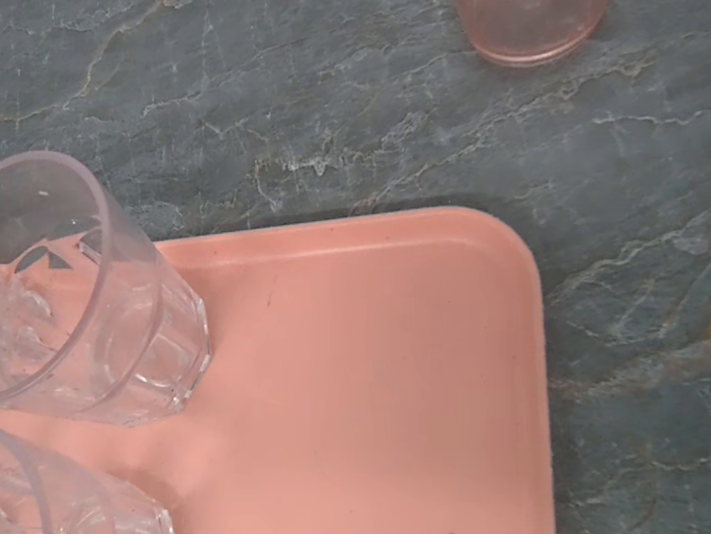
- farther of the point at (233, 89) and the point at (583, 318): The point at (233, 89)
- the point at (583, 318) to the point at (329, 377) straight line: 0.094 m
- distance camera to the point at (329, 377): 0.245 m
